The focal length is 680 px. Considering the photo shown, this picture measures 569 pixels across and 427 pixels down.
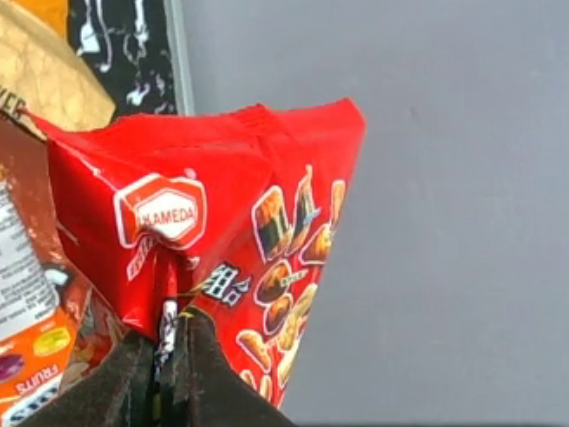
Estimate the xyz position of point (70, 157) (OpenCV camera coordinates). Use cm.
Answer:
(-3.8, -1.0, 11.8)

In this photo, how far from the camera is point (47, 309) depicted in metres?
0.280

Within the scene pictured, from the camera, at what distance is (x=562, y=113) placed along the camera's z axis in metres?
0.380

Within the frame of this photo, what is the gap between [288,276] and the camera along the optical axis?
0.541 feet

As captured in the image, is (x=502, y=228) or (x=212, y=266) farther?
(x=502, y=228)

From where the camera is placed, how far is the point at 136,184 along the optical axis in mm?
120

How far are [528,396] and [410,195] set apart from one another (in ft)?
0.435

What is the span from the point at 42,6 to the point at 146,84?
0.334 ft

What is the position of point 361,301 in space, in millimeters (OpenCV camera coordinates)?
(49, 57, 448)

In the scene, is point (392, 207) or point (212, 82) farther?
point (212, 82)

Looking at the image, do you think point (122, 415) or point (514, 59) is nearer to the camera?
point (122, 415)

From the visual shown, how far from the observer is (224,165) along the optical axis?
0.450 ft

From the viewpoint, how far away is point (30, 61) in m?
0.345

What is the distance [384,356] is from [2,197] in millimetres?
264

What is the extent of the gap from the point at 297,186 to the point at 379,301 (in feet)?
0.970

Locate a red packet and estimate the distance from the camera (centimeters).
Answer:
(245,219), 14.3 centimeters

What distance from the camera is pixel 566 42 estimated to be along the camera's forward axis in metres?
0.381

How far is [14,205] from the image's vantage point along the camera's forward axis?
0.902 feet
